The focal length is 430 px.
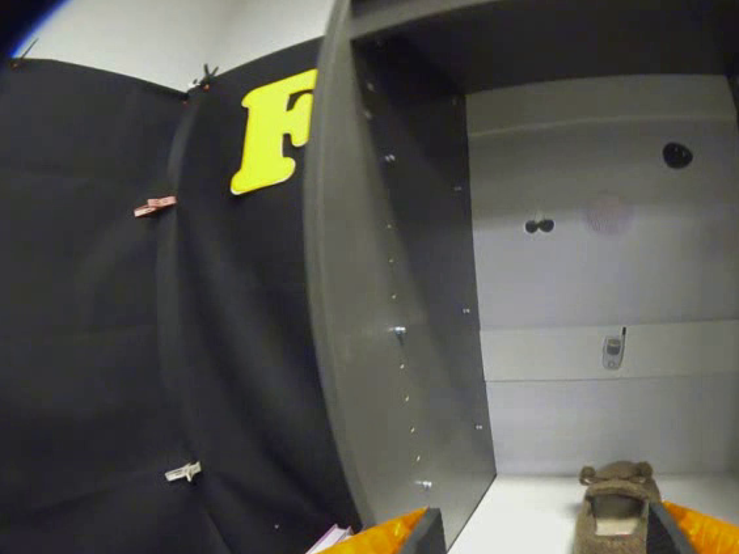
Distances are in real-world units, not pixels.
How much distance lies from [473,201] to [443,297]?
0.172 meters

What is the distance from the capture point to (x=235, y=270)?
2.664 feet

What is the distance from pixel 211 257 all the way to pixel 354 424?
0.646 m

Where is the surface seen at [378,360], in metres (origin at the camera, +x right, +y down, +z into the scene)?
(0.005, 0.071, 0.320)

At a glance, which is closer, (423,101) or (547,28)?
(547,28)

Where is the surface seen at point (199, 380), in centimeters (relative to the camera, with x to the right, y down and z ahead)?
(-37.3, 21.9, 83.2)

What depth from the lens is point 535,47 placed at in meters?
0.356

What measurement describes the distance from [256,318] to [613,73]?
2.363 feet

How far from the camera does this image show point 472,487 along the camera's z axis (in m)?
0.426

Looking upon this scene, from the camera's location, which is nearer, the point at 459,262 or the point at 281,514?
the point at 459,262

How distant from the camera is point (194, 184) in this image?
86.9 cm

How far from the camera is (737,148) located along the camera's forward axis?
0.347 m

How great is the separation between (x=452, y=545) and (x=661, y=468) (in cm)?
29.5

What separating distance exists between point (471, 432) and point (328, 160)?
0.364m

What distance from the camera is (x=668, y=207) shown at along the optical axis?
15.76 inches

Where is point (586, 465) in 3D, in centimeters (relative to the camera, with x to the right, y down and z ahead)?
(26.4, 28.2, 45.1)

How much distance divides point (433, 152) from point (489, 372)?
1.035ft

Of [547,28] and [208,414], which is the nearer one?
[547,28]

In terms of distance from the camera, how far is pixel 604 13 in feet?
0.848

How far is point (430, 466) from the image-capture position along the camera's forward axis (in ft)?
1.165

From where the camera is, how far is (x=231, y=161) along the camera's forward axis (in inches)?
32.76
